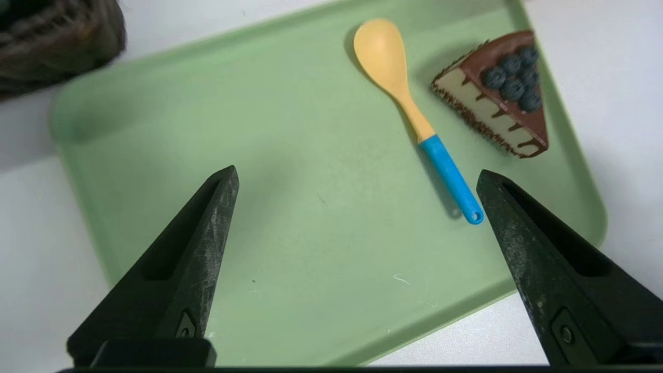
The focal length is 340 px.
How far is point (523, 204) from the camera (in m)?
0.10
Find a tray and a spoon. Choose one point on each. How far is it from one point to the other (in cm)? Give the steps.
Tray: at (156, 156), depth ≈ 24.6 cm
Spoon: at (415, 114), depth ≈ 26.6 cm
Difference in the image plane ≈ 20.0 cm
Depth difference = 26.6 - 24.6 = 2.0 cm
Straight-line distance = sqrt(difference in the image plane^2 + depth difference^2) = sqrt(20.0^2 + 2.0^2) = 20.1 cm
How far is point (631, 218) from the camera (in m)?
0.30
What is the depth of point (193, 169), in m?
0.25
